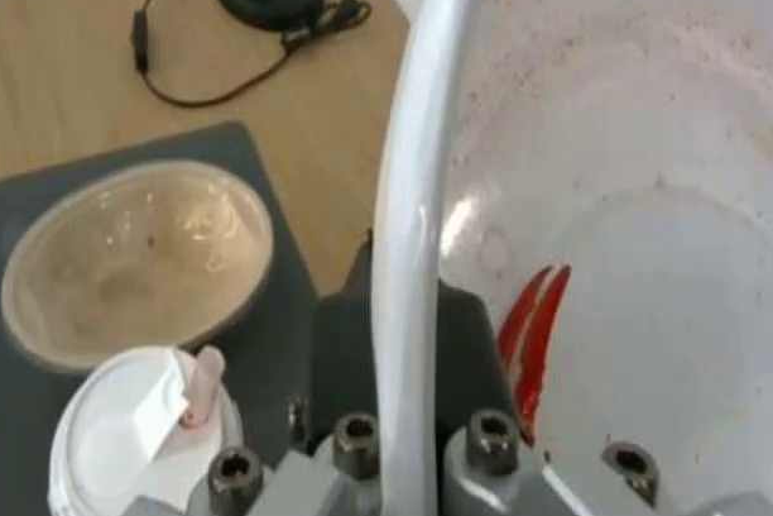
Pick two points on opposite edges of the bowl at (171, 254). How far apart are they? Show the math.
Real size: about 21.5 cm
Edges: (1, 297), (272, 229)
Apparent size = sqrt((272 - 1)^2 + (297 - 229)^2) = 279 px
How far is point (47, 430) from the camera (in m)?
0.485
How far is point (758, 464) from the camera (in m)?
0.183
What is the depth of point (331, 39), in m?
0.798
